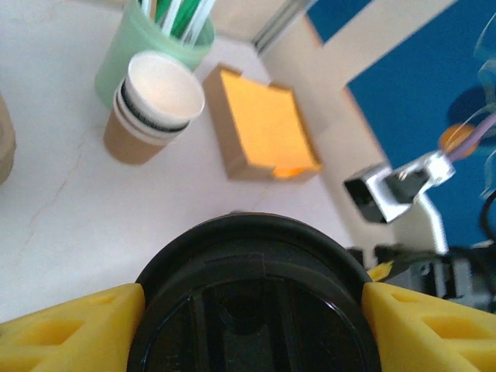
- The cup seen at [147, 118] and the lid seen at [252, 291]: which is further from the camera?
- the cup
